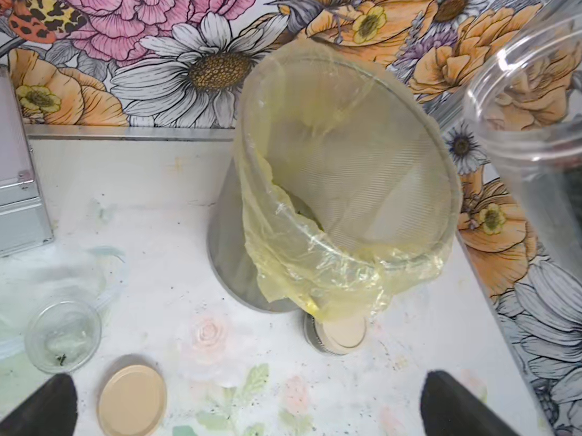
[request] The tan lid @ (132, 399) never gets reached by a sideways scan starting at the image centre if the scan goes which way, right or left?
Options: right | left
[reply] right
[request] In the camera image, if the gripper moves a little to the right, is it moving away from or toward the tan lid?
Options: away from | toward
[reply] away from
